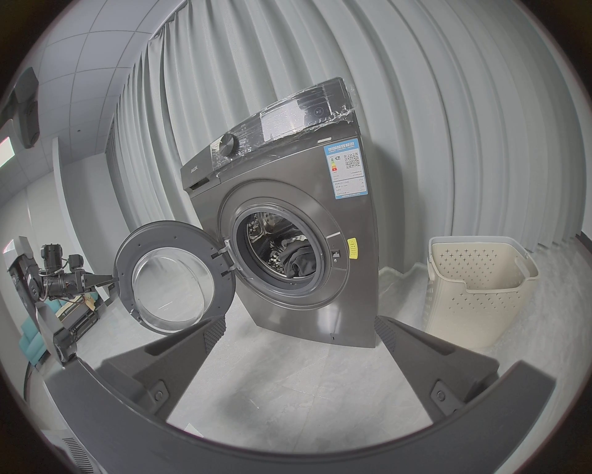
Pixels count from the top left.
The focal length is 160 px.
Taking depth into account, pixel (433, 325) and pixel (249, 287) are 697 millimetres apart.
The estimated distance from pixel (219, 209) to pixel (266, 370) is 668 millimetres.
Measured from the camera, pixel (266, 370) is 549 millimetres away.
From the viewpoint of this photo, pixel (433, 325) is 388 millimetres away.
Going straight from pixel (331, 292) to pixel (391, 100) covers 841 millimetres.
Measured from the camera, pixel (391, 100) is 512 millimetres away.
